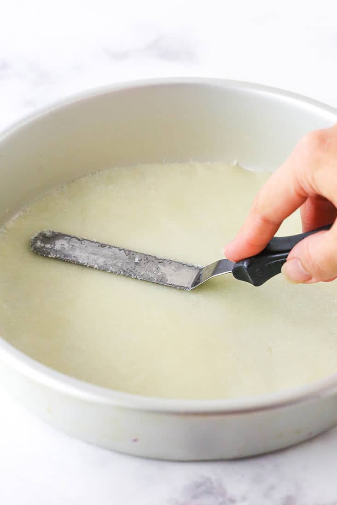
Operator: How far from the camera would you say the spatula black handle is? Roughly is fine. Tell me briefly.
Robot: Close to 58 centimetres.
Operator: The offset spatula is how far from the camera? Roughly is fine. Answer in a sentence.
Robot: The camera is 65 centimetres from the offset spatula.
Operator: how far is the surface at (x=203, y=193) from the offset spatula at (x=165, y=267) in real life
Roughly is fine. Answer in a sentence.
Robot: That's roughly 9 centimetres.
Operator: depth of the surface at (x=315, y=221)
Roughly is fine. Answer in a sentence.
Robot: It's roughly 63 centimetres from the lens.
